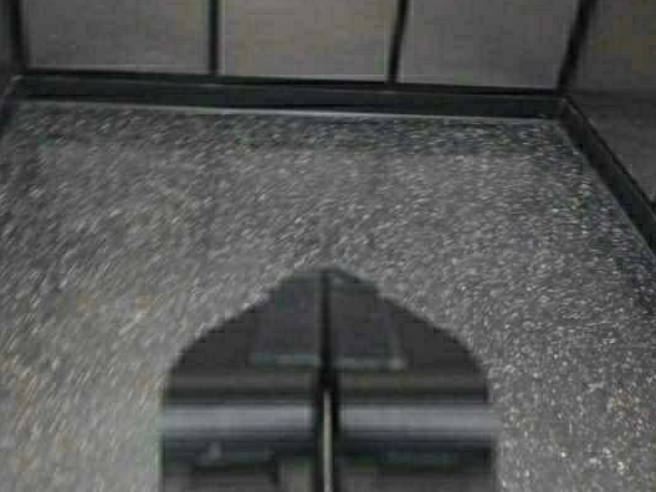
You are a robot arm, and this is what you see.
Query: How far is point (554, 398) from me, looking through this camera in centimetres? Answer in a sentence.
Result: Looking through the camera, point (554, 398) is about 134 centimetres away.
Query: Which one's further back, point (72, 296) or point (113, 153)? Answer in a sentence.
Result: Between point (113, 153) and point (72, 296), the one that lies farther from the camera is point (113, 153).
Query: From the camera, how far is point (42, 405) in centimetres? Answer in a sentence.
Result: The distance from the camera to point (42, 405) is 124 centimetres.
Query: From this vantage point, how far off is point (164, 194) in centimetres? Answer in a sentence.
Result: Seen from the camera, point (164, 194) lies at a depth of 174 centimetres.
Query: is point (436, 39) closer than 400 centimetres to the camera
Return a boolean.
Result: true
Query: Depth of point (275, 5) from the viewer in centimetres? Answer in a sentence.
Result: The z-distance from the camera to point (275, 5) is 194 centimetres.
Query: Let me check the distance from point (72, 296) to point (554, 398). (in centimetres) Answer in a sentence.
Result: A string stretched from point (72, 296) to point (554, 398) would measure 84 centimetres.
